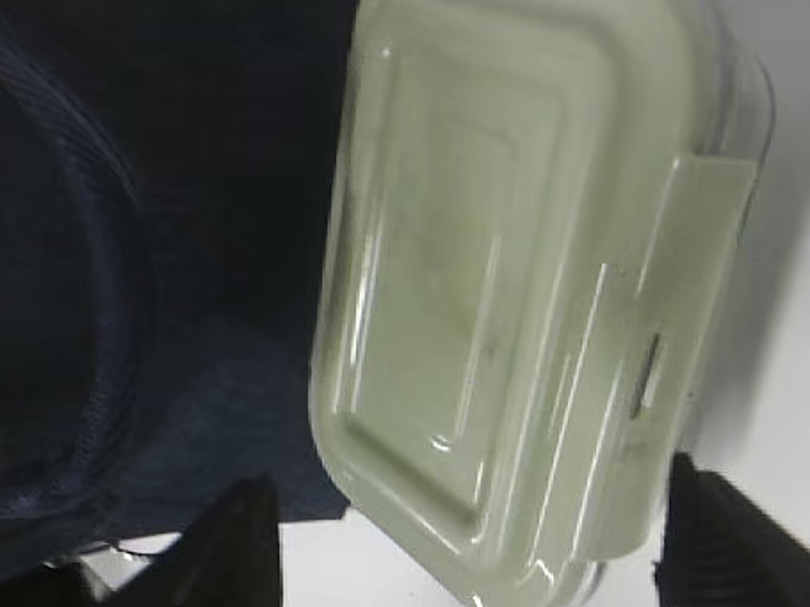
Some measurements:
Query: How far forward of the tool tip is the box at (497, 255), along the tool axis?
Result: Approximately 3 inches
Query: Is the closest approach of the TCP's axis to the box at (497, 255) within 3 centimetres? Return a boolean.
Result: True
